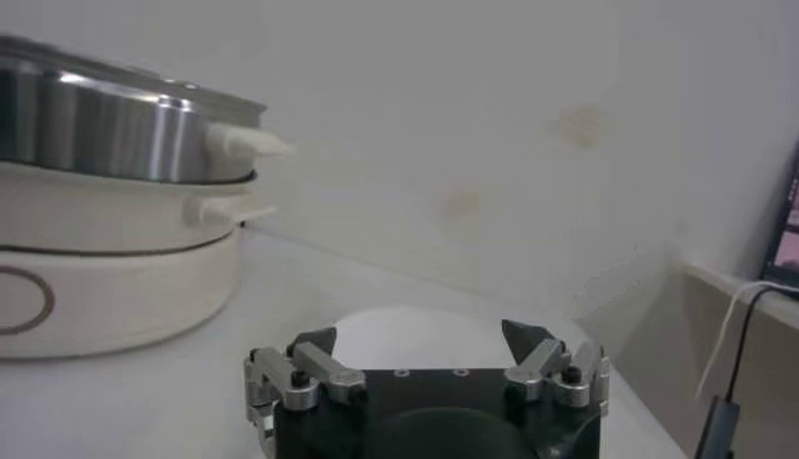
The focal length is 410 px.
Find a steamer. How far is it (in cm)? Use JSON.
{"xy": [119, 225], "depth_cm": 29.7}
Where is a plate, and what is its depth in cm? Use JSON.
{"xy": [425, 336], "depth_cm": 48.7}
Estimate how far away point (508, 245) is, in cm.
71.2
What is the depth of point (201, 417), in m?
0.30
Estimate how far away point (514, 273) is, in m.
0.72
